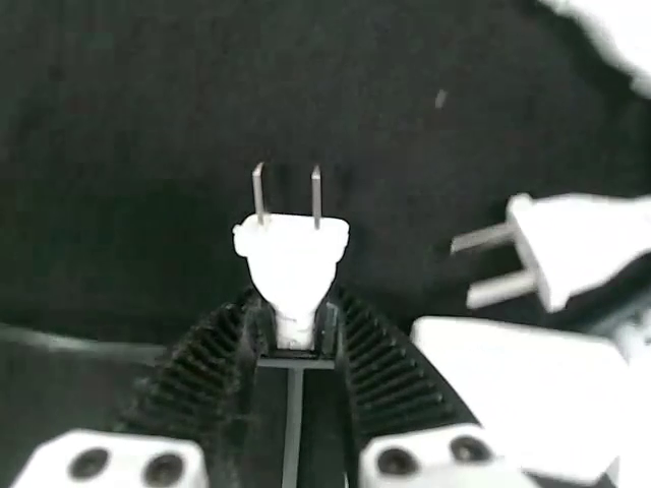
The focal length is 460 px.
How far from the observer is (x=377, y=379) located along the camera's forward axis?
95 millimetres

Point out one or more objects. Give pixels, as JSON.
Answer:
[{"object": "white two-prong plug", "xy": [291, 248]}]

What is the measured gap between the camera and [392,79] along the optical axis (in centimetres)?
10.2

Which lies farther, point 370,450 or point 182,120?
point 182,120

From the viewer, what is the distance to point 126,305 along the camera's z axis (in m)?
0.129

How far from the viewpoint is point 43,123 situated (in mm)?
106

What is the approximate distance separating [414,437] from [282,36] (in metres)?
0.082

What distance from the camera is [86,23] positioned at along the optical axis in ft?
0.318

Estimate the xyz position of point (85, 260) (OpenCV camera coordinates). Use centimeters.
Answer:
(-6.2, 0.6, 12.3)

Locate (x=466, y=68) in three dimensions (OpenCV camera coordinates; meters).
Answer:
(0.032, -0.037, 0.101)

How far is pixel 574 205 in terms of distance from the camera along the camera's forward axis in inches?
4.27

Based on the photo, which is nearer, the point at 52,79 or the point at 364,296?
the point at 52,79

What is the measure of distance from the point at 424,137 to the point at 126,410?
0.084m

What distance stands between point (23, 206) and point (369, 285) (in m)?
0.090

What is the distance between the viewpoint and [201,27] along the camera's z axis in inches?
3.83

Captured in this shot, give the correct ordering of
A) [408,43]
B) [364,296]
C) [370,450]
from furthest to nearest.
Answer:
1. [364,296]
2. [408,43]
3. [370,450]

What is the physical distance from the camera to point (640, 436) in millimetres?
127

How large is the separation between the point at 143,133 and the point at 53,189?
28 mm
